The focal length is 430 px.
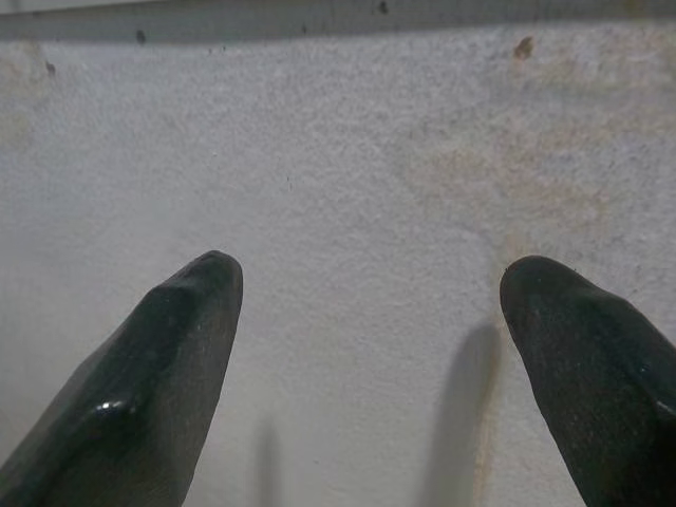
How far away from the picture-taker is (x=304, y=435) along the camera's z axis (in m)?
0.215

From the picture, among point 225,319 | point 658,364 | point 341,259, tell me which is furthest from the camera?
point 341,259

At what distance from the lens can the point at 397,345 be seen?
0.152 m

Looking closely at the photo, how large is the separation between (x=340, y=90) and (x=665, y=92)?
7.2 centimetres

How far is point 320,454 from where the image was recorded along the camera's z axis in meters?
0.218

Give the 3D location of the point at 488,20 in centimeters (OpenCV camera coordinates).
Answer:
(3.3, -4.9, 9.2)

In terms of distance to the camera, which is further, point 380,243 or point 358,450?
point 358,450

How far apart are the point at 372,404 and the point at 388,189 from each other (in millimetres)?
97

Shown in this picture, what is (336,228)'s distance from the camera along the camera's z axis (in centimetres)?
13.9

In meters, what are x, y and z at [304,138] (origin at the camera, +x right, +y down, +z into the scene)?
(-0.010, -0.033, 0.128)

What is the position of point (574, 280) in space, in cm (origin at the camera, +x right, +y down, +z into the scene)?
(4.6, 0.6, 8.2)

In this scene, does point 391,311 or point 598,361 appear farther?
point 391,311

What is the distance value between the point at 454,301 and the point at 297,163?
0.065 meters

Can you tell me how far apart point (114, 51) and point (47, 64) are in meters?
0.042

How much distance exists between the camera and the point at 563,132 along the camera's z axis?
96 mm

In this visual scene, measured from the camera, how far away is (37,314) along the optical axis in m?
0.299

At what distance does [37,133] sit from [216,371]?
171 mm

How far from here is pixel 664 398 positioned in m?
0.056

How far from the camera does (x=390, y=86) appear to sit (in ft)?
0.356

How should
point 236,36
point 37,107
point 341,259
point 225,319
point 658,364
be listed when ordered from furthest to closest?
point 37,107, point 341,259, point 236,36, point 225,319, point 658,364

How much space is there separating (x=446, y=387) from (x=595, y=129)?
0.317ft

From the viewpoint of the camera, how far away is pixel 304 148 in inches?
5.10

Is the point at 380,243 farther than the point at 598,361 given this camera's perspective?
Yes
